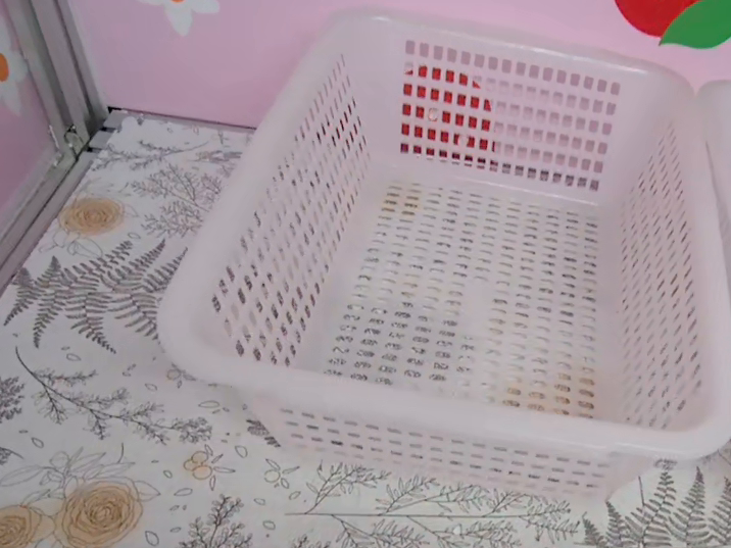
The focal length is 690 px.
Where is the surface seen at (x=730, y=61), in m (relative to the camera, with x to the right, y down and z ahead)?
(0.300, -0.163, 0.553)

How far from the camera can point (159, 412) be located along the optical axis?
1.383ft

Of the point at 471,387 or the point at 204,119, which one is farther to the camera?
the point at 204,119

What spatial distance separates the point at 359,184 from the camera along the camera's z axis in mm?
551

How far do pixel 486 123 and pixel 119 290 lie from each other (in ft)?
0.938

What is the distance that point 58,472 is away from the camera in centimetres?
39.4

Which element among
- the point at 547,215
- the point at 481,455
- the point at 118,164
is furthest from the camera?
the point at 118,164

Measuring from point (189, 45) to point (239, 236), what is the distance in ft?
1.024

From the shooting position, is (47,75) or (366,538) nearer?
(366,538)

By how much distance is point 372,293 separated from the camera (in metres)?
0.482

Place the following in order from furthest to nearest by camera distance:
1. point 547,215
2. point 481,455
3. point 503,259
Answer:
point 547,215 > point 503,259 > point 481,455

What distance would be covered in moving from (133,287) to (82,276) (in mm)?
34

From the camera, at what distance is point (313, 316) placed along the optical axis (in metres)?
0.453

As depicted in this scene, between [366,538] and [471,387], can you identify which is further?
[471,387]

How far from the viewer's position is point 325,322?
0.459 m

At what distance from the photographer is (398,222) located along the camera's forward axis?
0.541 metres

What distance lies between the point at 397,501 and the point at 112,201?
31.6 centimetres

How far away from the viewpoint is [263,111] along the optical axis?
66.5 centimetres

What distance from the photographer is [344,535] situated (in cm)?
35.7

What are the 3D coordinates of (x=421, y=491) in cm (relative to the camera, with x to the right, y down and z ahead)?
(3.1, 11.4, 37.4)

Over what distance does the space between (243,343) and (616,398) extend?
8.58 inches

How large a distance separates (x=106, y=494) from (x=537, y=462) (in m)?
0.225

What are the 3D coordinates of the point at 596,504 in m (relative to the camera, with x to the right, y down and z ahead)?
(0.130, 0.122, 0.360)
